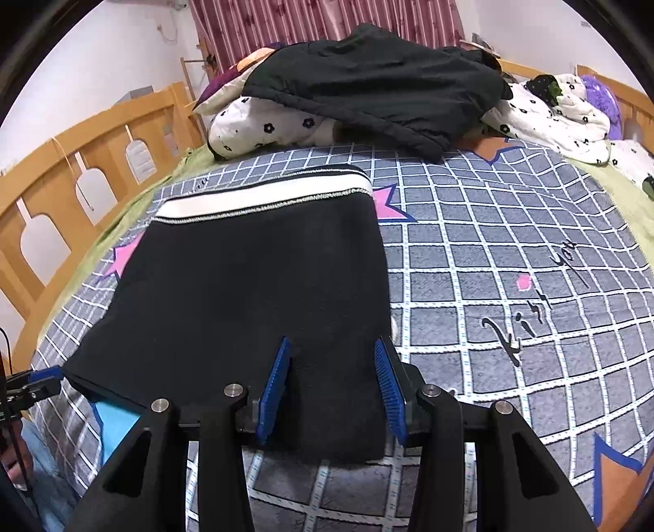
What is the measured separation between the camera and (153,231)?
0.27 meters

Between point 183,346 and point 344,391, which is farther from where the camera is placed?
point 183,346

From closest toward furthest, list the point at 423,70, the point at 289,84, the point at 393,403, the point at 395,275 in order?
the point at 393,403 → the point at 395,275 → the point at 423,70 → the point at 289,84

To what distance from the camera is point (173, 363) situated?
15.7cm

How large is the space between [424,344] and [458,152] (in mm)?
398

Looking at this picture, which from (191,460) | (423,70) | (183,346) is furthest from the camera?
(423,70)

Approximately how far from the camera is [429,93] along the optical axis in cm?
32.9

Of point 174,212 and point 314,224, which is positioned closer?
point 314,224

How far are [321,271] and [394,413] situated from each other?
112 mm

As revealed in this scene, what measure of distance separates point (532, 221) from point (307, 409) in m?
0.32

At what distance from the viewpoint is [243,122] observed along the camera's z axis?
1.653 feet

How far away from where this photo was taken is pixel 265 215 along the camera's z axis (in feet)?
0.73

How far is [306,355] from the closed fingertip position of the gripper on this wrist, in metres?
0.02

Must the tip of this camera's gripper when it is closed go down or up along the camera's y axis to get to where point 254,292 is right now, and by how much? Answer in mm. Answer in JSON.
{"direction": "up", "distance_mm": 26}

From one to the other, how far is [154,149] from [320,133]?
0.74 m

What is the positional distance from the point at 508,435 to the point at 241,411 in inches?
3.28

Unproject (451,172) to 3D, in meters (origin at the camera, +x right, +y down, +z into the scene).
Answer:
(0.185, -0.163, 0.335)

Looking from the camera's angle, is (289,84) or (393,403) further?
(289,84)

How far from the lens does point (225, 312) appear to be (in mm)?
176

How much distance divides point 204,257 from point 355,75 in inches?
16.19

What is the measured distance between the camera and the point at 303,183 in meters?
0.23

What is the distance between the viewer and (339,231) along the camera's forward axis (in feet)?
0.61

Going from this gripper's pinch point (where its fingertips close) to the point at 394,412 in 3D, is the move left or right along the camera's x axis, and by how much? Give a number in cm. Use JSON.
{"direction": "right", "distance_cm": 2.0}

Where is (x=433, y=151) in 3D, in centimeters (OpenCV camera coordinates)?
(16.4, -20.6, 34.8)

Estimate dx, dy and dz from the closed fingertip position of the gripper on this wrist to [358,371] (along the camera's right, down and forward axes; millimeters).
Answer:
(13, 14, 0)

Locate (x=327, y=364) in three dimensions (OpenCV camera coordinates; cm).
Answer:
(-0.2, 4.8, 13.5)

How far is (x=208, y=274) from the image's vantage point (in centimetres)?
20.4
